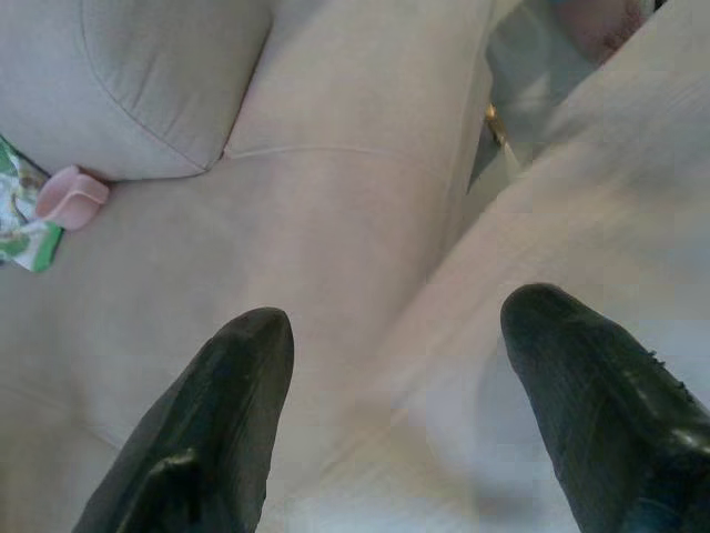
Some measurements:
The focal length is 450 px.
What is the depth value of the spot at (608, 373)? 68 mm
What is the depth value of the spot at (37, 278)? 549 mm
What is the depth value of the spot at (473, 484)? 115 mm
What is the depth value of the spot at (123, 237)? 478 mm
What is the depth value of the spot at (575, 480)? 74 mm
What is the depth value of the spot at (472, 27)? 414 mm
